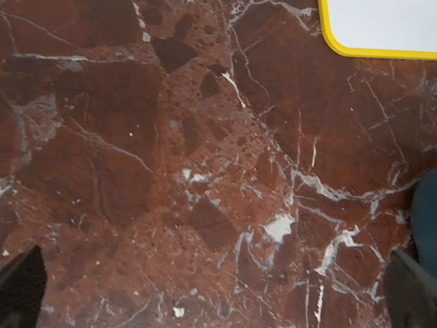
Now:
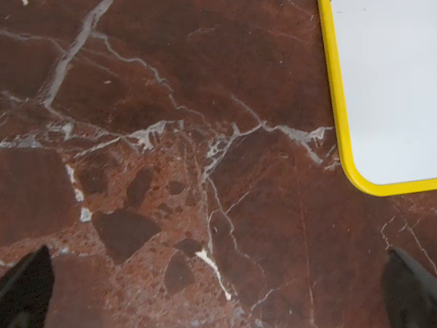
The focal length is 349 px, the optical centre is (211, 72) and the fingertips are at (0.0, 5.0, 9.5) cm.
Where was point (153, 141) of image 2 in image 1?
out of view
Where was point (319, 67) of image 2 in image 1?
out of view
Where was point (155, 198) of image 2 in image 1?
[195, 34]
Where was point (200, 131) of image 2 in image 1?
out of view
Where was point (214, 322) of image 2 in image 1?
[233, 120]
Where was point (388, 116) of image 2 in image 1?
[356, 5]
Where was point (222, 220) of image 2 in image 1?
[240, 56]
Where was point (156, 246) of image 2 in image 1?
[195, 65]
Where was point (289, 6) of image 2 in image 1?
out of view
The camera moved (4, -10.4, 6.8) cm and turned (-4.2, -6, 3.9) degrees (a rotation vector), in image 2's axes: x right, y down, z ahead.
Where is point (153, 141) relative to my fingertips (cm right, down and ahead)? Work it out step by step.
Match in image 1: out of view, so can't triangulate
Depth ≈ 18.3 cm
Right of the camera ≈ -3.0 cm
Down from the camera ≈ 3.4 cm
From the fingertips = (right, down, depth) − fingertips = (-3.0, 3.4, 18.3) − (0.0, 5.0, 9.5) = (-3.0, -1.6, 8.8) cm
Between the fingers? no
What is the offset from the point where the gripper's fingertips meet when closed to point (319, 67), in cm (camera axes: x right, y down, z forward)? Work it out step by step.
Match in image 1: out of view, so can't triangulate
Depth ≈ 20.4 cm
Right of the camera = (x − centre x) × depth / focal length = (319 − 211) × 20.4 / 349 = 6.3 cm
Down from the camera = (y − centre y) × depth / focal length = (67 − 72) × 20.4 / 349 = -0.3 cm
From the fingertips = (right, down, depth) − fingertips = (6.3, -0.3, 20.4) − (0.0, 5.0, 9.5) = (6.3, -5.3, 10.9) cm
Between the fingers? no
